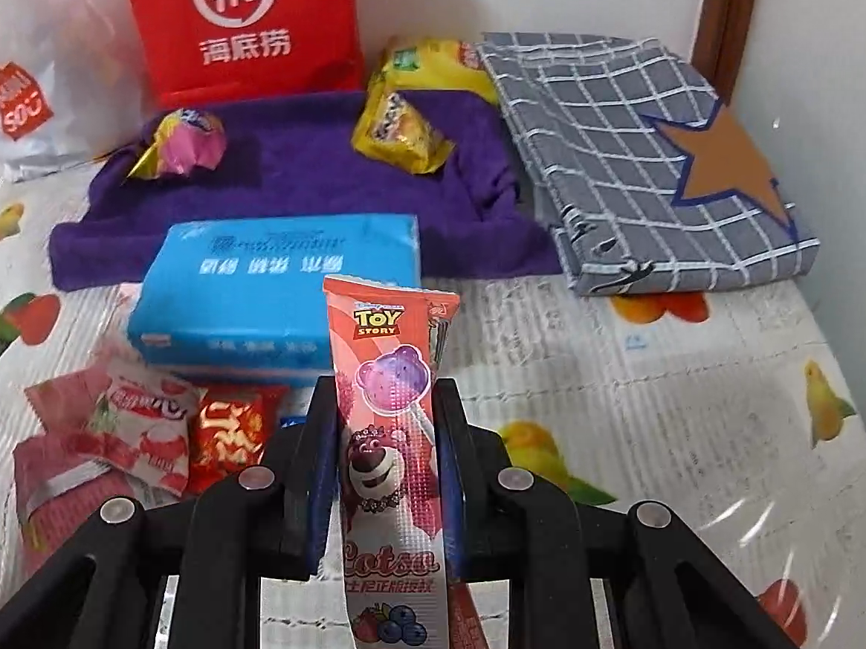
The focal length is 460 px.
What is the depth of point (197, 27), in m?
0.381
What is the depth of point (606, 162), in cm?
34.0
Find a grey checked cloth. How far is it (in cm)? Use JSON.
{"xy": [577, 96], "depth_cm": 40.9}
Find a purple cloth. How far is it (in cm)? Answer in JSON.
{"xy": [292, 159], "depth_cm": 40.1}
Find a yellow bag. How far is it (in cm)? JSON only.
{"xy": [391, 132], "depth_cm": 36.1}
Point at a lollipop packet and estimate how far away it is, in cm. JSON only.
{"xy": [391, 555], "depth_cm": 9.0}
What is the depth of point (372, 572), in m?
0.088
